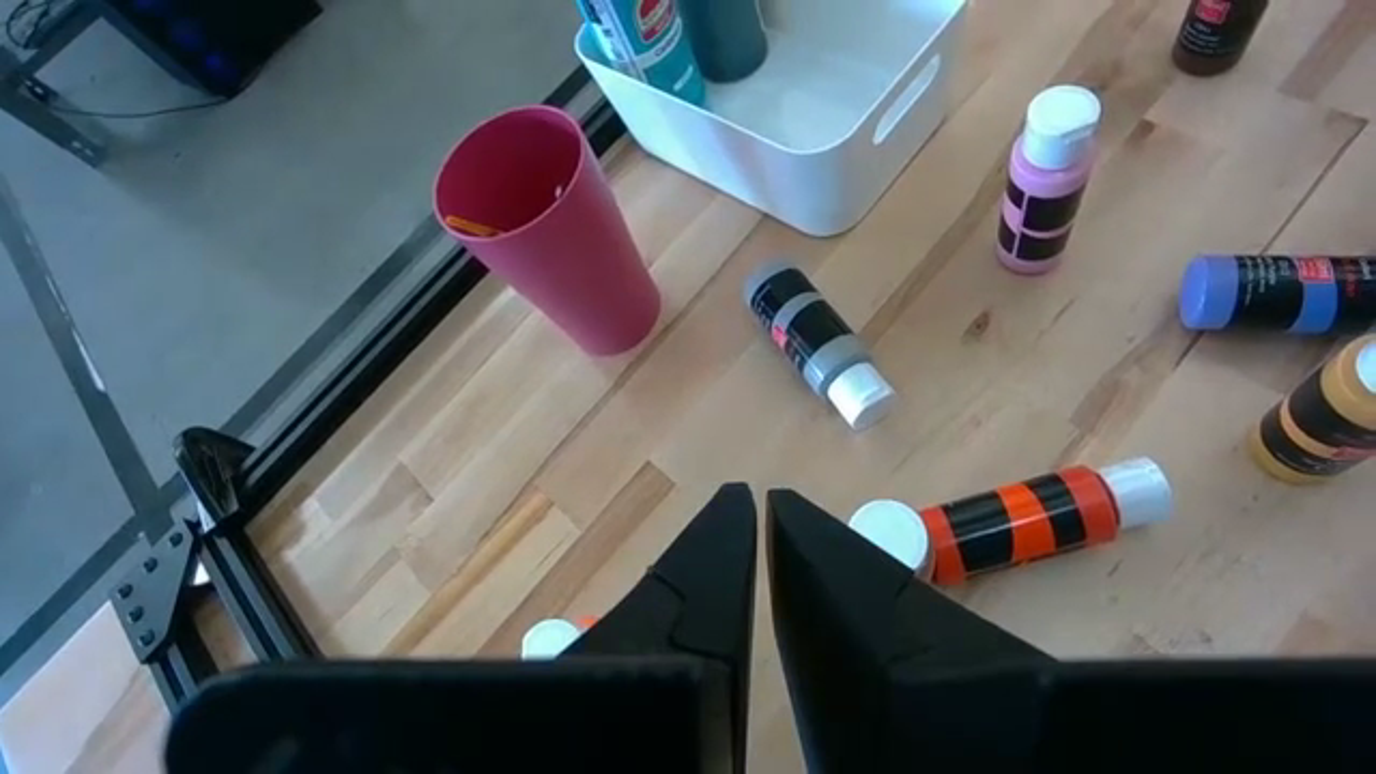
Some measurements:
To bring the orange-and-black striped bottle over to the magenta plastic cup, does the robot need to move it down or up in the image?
Up.
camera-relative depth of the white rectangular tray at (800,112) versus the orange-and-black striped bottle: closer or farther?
Farther.
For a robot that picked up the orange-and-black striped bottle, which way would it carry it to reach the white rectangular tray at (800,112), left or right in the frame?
Left.
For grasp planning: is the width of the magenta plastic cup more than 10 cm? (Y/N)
N.
